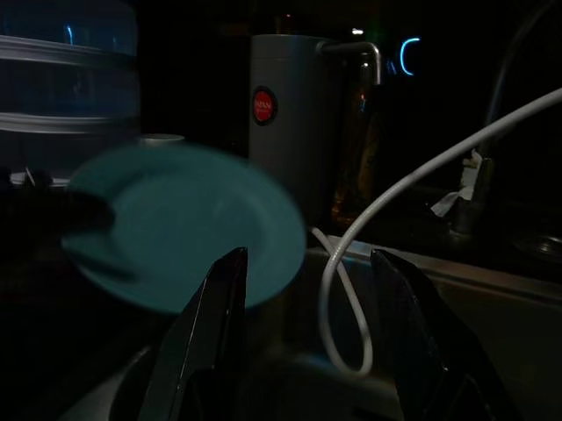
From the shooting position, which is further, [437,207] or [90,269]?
[437,207]

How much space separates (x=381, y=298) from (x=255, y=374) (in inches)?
16.50

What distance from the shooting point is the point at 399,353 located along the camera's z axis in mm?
87

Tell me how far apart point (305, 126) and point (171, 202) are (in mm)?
197

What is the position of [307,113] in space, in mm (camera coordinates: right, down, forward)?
(32, -113, 425)

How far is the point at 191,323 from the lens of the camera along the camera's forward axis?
75mm

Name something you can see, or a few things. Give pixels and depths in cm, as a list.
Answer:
- plate (180, 224): 30.2 cm

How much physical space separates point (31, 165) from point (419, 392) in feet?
2.06

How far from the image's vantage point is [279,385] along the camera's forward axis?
470mm

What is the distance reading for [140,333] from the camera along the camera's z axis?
281 mm

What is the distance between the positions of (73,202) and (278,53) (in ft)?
0.90

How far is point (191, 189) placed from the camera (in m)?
0.32

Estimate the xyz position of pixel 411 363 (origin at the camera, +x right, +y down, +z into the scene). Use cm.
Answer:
(3.0, 3.6, 8.0)

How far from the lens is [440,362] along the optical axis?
0.222 feet

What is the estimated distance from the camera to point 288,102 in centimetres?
41.9

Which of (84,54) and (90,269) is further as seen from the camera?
(84,54)

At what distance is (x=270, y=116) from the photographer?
43.0 cm
